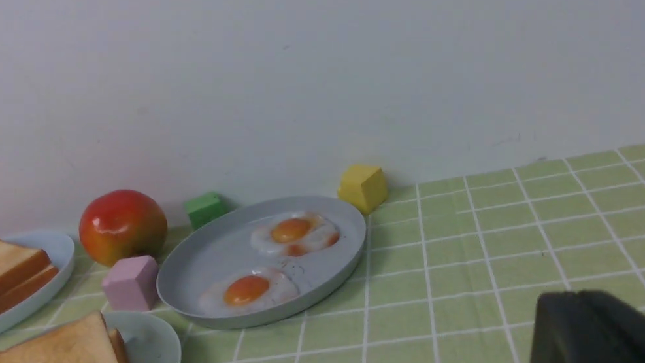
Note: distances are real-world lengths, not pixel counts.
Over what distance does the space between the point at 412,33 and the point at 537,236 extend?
0.210 m

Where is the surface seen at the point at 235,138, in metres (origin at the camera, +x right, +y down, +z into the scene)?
(-0.088, -0.043, 0.601)

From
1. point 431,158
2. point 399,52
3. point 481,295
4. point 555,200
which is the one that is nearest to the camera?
point 481,295

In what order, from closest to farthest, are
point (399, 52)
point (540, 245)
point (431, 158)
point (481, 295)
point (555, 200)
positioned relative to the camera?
point (481, 295), point (540, 245), point (555, 200), point (399, 52), point (431, 158)

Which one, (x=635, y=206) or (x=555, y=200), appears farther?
(x=555, y=200)

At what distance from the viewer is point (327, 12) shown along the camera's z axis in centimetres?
53.5

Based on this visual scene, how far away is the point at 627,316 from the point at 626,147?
20.52 inches

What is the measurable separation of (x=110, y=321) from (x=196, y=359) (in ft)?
0.303

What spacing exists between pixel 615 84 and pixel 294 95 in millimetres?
298

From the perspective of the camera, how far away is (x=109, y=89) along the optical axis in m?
0.591

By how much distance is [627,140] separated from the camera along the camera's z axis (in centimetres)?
56.3

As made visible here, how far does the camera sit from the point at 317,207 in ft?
1.909

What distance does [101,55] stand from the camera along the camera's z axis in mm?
575

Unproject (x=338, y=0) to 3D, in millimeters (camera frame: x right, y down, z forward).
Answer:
(14, -160, 529)

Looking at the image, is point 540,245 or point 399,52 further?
point 399,52

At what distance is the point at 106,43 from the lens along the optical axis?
0.569 metres

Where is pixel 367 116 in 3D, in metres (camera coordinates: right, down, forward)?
(0.044, -0.064, 0.576)

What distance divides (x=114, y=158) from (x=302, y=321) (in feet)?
0.978

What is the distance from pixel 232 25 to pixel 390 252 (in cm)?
25.2

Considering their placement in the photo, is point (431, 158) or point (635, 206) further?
point (431, 158)

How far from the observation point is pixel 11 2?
0.561 metres

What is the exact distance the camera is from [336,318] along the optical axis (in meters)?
0.440

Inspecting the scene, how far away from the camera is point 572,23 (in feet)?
1.709
